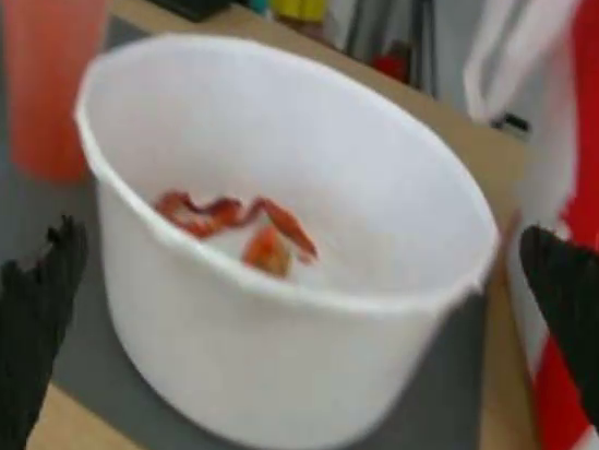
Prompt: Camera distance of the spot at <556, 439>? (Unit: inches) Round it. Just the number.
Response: 11

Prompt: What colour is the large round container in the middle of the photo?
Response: The large round container is white.

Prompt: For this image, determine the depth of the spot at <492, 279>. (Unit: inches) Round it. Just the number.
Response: 18

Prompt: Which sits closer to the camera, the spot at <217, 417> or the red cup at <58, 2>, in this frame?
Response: spot at <217, 417>

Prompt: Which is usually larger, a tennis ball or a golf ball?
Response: A tennis ball

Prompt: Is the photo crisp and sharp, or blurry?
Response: Blurry

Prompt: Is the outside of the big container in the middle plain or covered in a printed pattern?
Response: Its outside is plain, with no printed pattern.

